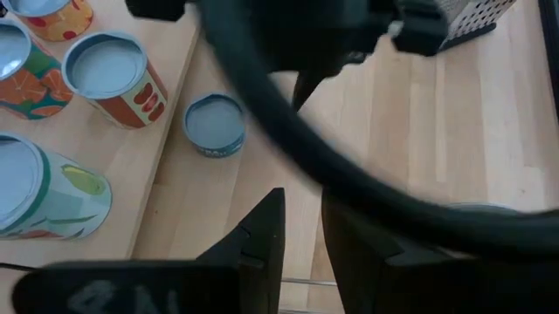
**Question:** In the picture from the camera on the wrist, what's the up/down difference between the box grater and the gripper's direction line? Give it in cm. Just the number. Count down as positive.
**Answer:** -9.8

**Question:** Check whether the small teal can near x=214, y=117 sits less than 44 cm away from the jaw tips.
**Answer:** yes

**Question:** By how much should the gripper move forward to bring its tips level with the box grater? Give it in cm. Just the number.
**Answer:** 27.8

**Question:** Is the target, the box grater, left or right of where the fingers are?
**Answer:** right

